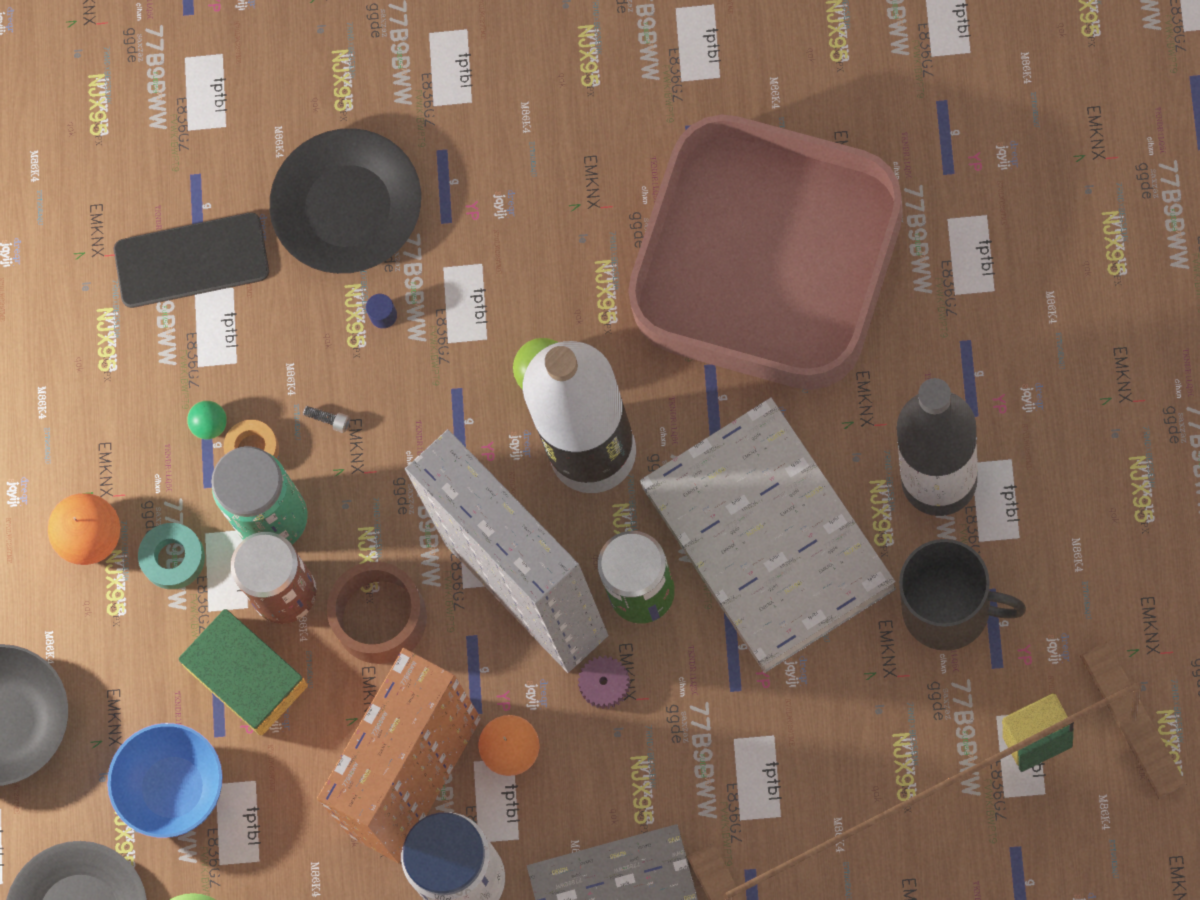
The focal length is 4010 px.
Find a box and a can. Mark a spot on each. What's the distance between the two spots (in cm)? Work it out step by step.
Box: pixel (400, 754), depth ≈ 377.2 cm
Can: pixel (273, 577), depth ≈ 391.4 cm
Gap across the image ≈ 20.8 cm
Depth gap = 391.4 − 377.2 = 14.2 cm
Straight-line distance = √(gap across the image² + depth gap²) = √(20.8² + 14.2²) = 25.2 cm
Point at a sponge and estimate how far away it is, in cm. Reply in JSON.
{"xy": [1034, 724], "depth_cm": 380.9}
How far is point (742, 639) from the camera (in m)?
3.974
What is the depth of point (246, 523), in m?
3.934
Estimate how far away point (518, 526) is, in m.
3.725
